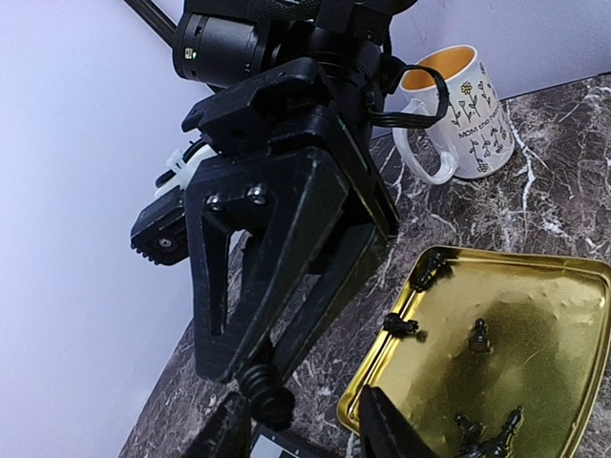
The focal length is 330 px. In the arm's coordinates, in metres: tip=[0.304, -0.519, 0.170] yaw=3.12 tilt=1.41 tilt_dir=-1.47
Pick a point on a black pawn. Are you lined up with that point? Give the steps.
Black pawn: at (478, 343)
Going straight down, the gripper lands at: (305, 403)
Gap right in the image ≈ 0.049 m
Gap up in the image ≈ 0.069 m
Image right, in the arm's axes = (cos(yaw), sin(yaw)) = (cos(3.12), sin(3.12)) = (-1.000, 0.022)
Image up, in the arm's axes = (-sin(yaw), cos(yaw)) = (-0.022, -1.000)
Move = gap right × image right + gap up × image up = 0.049 × (-1.000, 0.022) + 0.069 × (-0.022, -1.000) = (-0.051, -0.068) m
New position = tip + move = (0.304, -0.519) + (-0.051, -0.068) = (0.253, -0.587) m
Distance to move = √((-0.051)² + (-0.068)²) = 0.085 m
Lined up (within 0.02 m)? 0.085 ≥ 0.02, so no
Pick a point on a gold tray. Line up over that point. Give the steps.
Gold tray: at (541, 304)
Going straight down, the gripper lands at: (305, 403)
Gap right in the image ≈ 0.102 m
Gap up in the image ≈ 0.076 m
Image right, in the arm's axes = (cos(yaw), sin(yaw)) = (cos(3.12), sin(3.12)) = (-1.000, 0.022)
Image up, in the arm's axes = (-sin(yaw), cos(yaw)) = (-0.022, -1.000)
Move = gap right × image right + gap up × image up = 0.102 × (-1.000, 0.022) + 0.076 × (-0.022, -1.000) = (-0.104, -0.074) m
New position = tip + move = (0.304, -0.519) + (-0.104, -0.074) = (0.200, -0.593) m
Distance to move = √((-0.104)² + (-0.074)²) = 0.128 m
Already lined up (within 0.02 m)? 0.128 ≥ 0.02, so no
